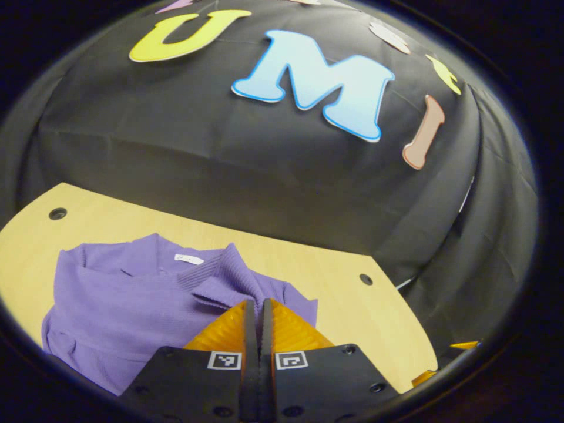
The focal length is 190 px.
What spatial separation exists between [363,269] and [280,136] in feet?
1.722

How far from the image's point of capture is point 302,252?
0.533 metres

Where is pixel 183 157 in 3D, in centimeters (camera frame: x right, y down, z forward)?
(-24.0, -15.3, 39.9)

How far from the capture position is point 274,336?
7.6 centimetres

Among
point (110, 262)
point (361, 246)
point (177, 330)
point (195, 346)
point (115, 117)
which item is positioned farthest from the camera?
point (361, 246)

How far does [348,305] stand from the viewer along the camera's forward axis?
1.238ft

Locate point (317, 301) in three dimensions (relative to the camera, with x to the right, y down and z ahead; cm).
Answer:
(7.9, 21.0, 34.4)

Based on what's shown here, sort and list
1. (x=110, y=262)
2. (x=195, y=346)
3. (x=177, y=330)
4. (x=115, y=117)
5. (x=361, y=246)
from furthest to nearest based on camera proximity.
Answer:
(x=361, y=246)
(x=115, y=117)
(x=110, y=262)
(x=177, y=330)
(x=195, y=346)

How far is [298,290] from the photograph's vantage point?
1.248 ft

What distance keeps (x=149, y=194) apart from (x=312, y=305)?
1.667 feet

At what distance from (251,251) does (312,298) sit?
0.641 ft

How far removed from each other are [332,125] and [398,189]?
1.016 ft

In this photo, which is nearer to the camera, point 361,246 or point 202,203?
point 202,203

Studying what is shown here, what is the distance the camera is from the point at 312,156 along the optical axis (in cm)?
43.4

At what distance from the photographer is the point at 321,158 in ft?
1.440

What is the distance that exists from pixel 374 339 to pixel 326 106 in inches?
24.47

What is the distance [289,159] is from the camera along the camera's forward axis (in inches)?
17.04

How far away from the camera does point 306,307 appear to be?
1.046 feet

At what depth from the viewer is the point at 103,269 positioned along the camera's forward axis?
17.7cm

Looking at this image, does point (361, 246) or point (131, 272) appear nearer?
point (131, 272)

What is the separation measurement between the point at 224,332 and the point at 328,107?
0.495 metres

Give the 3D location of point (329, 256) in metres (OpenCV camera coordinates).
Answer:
(0.155, 0.160, 0.569)
